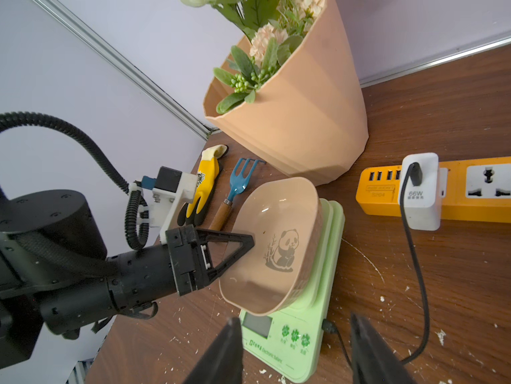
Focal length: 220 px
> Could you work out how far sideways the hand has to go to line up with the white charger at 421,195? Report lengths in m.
right: 0.108 m
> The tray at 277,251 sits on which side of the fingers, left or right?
left
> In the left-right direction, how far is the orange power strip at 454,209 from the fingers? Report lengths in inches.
right: 6.1 in
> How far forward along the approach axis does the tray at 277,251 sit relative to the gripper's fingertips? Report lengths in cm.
17.4 cm
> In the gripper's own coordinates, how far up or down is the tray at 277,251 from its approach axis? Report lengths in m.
down: 0.096 m
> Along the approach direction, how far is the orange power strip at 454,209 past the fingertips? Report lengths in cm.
12.9 cm
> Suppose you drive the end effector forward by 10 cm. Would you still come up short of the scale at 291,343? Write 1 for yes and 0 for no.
0
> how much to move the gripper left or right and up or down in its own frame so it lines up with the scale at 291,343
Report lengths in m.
right: 0.001 m and down: 0.138 m
